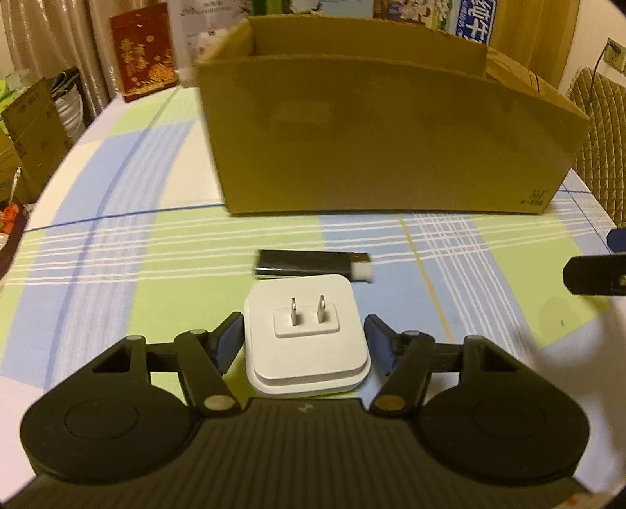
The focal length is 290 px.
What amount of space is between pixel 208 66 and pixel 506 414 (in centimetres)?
20.0

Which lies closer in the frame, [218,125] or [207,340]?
[207,340]

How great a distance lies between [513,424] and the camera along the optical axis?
4.5 cm

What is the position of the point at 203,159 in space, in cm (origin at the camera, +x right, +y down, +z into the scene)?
(-11.3, -9.8, 29.4)

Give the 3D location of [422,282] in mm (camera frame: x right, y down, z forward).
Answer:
(85, 24, 205)

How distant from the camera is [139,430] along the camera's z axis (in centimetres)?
4.6

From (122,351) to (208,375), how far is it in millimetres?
35

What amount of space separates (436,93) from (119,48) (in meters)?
0.50

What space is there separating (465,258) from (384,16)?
0.48 meters

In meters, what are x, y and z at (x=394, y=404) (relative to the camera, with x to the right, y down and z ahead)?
(0.021, 0.036, 0.060)

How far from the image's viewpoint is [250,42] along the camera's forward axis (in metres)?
0.27

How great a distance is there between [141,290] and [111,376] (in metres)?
0.15

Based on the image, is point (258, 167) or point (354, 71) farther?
point (258, 167)

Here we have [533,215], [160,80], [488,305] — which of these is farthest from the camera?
[160,80]

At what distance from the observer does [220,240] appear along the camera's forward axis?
0.23m

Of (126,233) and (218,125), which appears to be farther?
(126,233)

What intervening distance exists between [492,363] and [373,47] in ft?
1.21

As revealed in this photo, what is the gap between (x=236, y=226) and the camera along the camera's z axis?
0.774 ft

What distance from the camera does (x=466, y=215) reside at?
0.25 m

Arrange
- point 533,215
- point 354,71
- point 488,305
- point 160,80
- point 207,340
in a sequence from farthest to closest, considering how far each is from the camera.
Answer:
1. point 160,80
2. point 533,215
3. point 488,305
4. point 354,71
5. point 207,340

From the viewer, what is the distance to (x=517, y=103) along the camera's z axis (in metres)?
0.15

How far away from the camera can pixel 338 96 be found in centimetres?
15.9

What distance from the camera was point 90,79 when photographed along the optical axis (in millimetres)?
948
